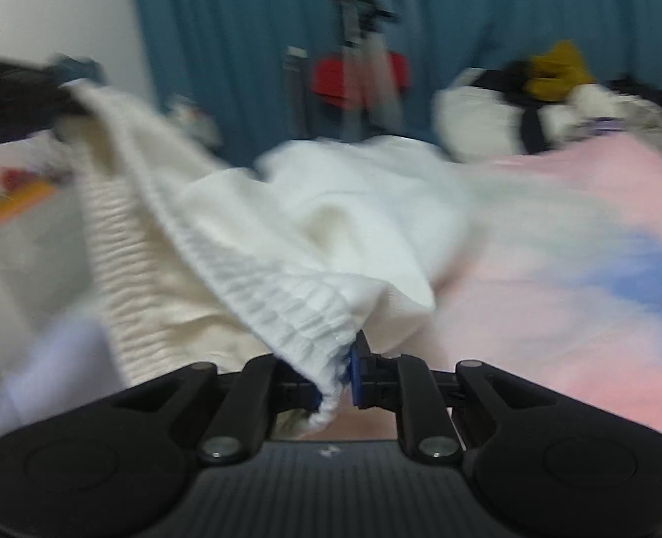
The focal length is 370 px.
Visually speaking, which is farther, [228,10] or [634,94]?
[228,10]

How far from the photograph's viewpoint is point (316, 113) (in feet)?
5.11

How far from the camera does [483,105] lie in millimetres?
1067

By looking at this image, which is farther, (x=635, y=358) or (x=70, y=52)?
(x=70, y=52)

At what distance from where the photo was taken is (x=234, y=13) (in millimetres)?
1450

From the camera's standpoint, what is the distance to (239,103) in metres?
1.72

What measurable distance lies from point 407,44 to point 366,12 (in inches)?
12.72

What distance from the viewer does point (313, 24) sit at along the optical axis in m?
1.38

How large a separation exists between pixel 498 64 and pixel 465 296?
1327mm

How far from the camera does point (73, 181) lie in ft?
3.54

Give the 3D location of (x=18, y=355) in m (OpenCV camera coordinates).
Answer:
(-1.243, 0.360, 1.075)

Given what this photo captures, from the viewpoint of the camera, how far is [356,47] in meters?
1.21

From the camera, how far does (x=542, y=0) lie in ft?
3.31

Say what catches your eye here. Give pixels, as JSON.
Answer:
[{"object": "pastel tie-dye bed", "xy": [600, 252]}, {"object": "white knitted garment", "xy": [246, 287]}]

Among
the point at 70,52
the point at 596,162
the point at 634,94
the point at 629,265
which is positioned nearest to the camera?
the point at 629,265

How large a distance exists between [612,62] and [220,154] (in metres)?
1.98

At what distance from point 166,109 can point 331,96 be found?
1.08 meters

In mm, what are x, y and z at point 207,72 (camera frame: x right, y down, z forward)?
(-643, -1009, 1675)
